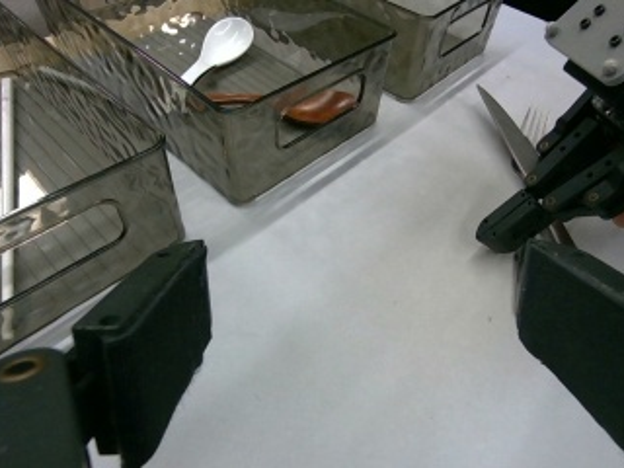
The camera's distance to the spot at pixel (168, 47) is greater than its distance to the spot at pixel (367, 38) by 9.4 centimeters.
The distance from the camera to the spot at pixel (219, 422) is 20.2 centimeters.
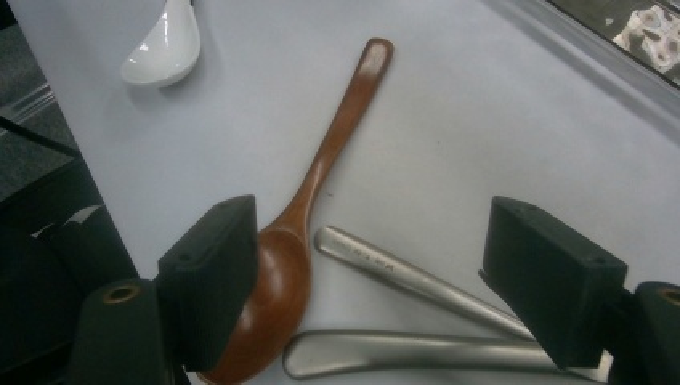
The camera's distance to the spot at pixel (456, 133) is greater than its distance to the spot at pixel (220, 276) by 10.1 centimeters.
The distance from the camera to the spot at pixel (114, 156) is 19.1 centimeters.
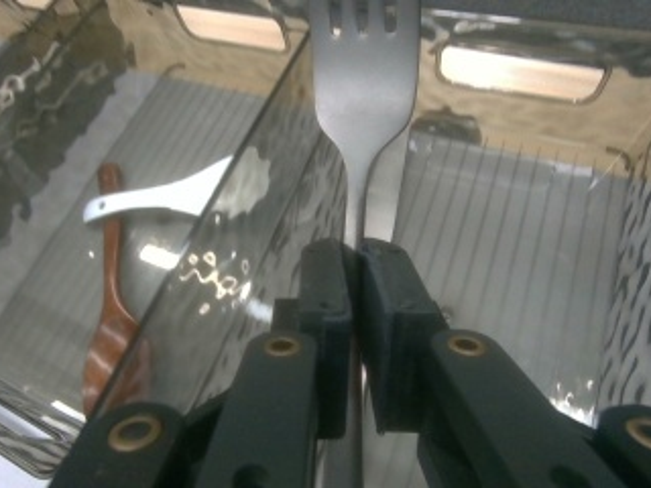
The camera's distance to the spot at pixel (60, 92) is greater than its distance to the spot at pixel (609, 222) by 4.8 centimeters.
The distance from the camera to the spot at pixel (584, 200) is 25.2 centimeters.
